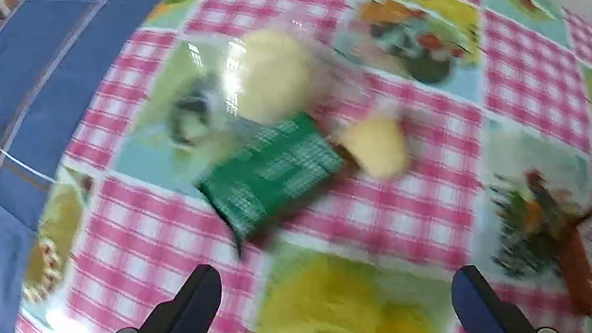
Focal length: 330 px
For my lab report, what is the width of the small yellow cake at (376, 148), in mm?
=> Approximately 33 mm.
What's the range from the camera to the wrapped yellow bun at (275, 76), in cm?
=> Approximately 17.3 cm.
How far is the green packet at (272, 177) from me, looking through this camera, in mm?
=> Approximately 171 mm.
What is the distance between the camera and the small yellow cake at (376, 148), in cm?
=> Approximately 18.2 cm.
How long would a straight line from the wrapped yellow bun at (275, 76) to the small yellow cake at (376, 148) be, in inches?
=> Approximately 2.7 in.
